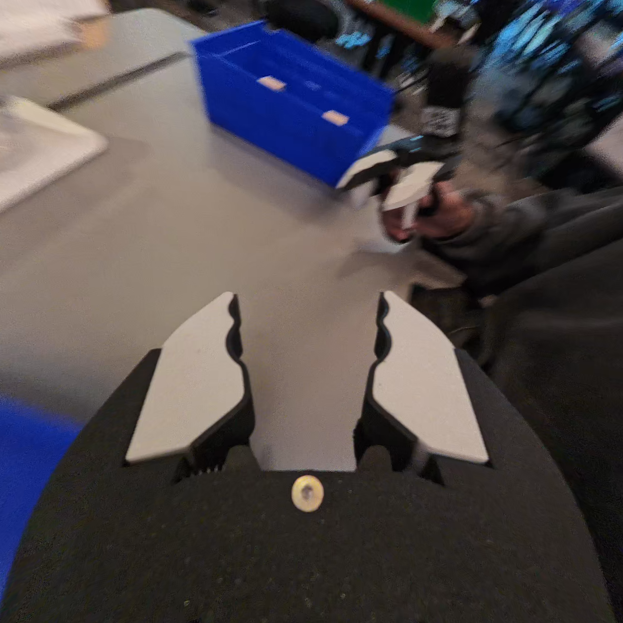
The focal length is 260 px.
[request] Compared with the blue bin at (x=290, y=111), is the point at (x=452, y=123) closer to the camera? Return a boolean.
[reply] True
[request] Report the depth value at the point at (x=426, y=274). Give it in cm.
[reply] Around 50.3 cm.
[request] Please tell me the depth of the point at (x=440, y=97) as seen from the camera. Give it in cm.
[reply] Around 28.6 cm.
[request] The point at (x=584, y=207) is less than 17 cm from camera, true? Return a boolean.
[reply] False
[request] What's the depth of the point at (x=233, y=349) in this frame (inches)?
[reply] Around 3.7 in.
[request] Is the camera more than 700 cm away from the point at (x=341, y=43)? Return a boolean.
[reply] False
